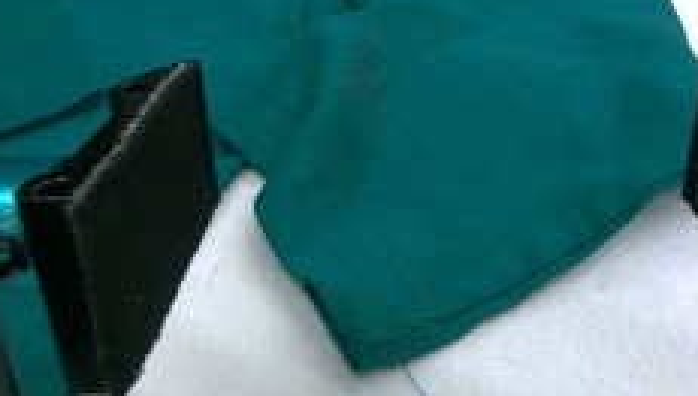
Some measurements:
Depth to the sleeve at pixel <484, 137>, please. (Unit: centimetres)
Roughly 18.4 cm from the viewpoint.
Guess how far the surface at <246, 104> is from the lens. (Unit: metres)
0.199 m from the camera.
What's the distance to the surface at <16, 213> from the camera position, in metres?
I'd say 0.079 m.
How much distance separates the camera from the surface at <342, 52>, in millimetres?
It's 195 mm away.
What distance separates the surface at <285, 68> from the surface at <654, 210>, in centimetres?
It comes to 11.3 cm.
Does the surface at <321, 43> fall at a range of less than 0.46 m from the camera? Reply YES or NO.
YES
